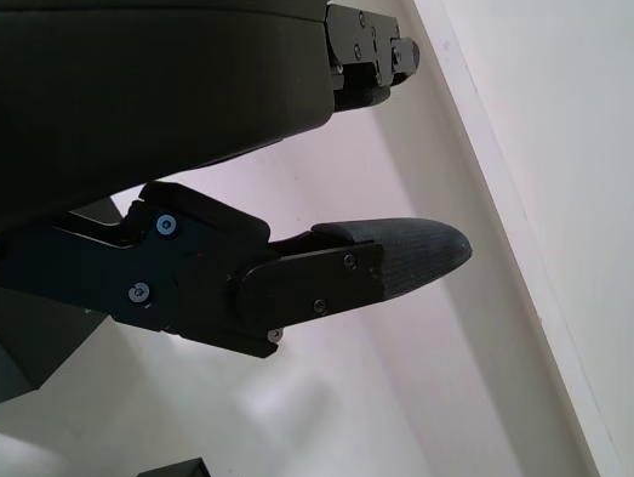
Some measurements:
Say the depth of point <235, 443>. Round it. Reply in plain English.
The range from the camera to point <235, 443> is 12 inches.
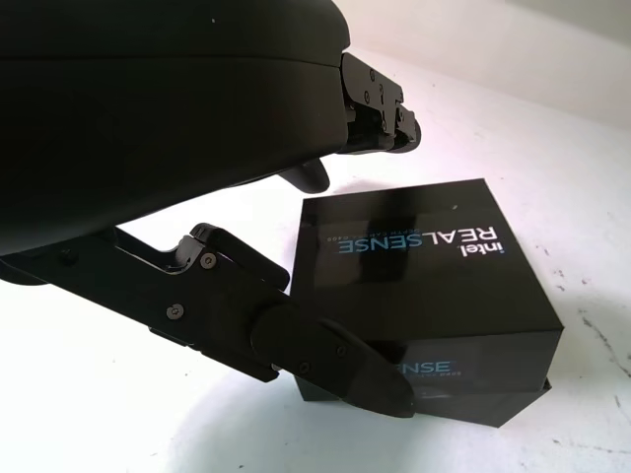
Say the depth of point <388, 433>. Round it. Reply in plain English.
The range from the camera to point <388, 433> is 7 inches.
